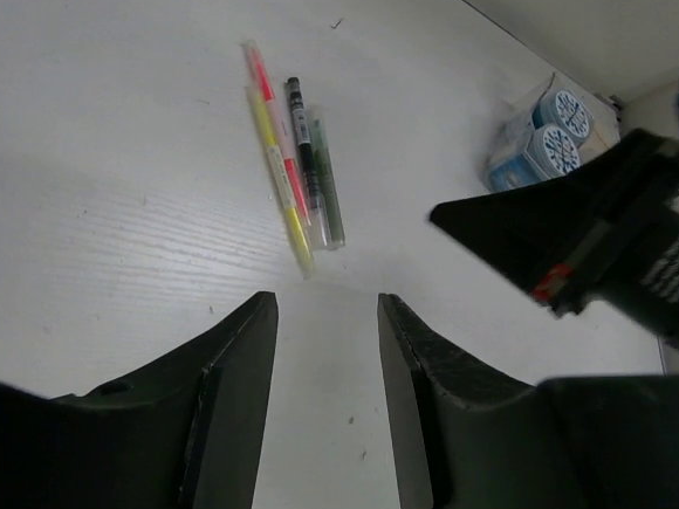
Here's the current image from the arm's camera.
(1) I'd like the distance from the camera to pixel (544, 5). I need it in inches. A rough figure will do. Spell it out.
Solution: twenty-three inches
(2) Pixel (105, 466) or pixel (69, 291): which one is farther away from the camera?
Solution: pixel (69, 291)
(3) whether pixel (75, 177) is farther from the viewer than pixel (457, 180)
Yes or no?
Solution: no
(4) i need the depth for pixel (334, 145)
I need it in inches. A rough figure will do. Spell it out.
Solution: fifteen inches
(5) Estimate, in the real 3D scene, the distance from pixel (75, 177) to pixel (457, 180). I need it in inches. A rough figure will do. Spell it out.
Solution: fourteen inches
